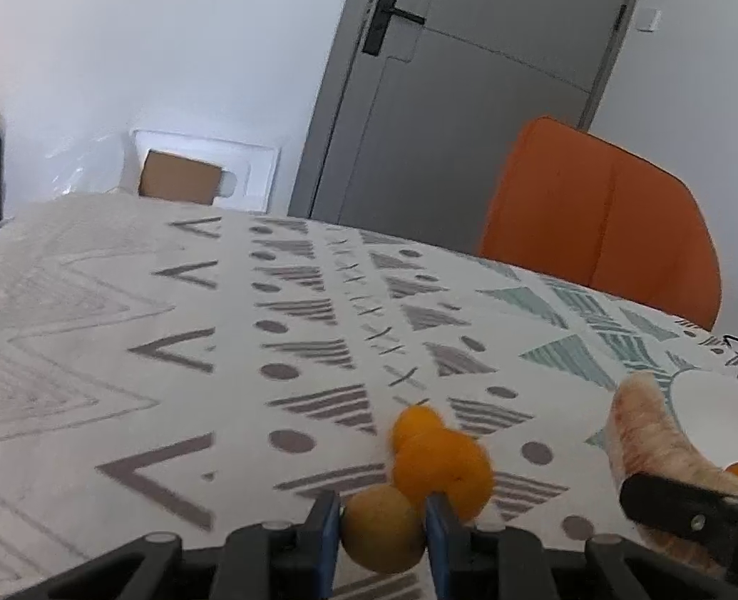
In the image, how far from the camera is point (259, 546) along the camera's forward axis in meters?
0.090

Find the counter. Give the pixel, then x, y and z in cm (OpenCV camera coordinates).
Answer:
[34,344], at (-15.9, 1.6, 21.6)

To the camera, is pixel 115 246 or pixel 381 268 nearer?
pixel 115 246

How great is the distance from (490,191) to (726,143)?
808mm

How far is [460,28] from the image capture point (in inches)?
57.34

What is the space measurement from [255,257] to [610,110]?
1.589 m

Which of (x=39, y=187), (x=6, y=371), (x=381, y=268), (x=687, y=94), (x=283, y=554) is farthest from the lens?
(x=39, y=187)

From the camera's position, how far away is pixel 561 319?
0.409 m

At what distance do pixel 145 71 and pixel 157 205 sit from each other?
125.5cm

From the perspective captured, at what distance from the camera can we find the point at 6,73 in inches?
50.12

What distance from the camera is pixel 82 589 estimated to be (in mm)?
71

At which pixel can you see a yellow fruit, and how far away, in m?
[381, 530], 0.122 m

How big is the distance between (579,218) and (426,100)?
94.4 cm

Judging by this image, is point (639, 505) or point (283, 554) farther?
point (639, 505)

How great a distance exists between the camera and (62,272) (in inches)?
11.08

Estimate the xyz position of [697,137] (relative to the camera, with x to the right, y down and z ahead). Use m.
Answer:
(0.844, -0.459, 1.152)

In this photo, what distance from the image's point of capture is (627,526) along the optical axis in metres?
0.213

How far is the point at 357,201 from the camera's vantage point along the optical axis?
1.666 m

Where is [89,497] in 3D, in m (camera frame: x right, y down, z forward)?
(-0.097, 0.064, 0.154)
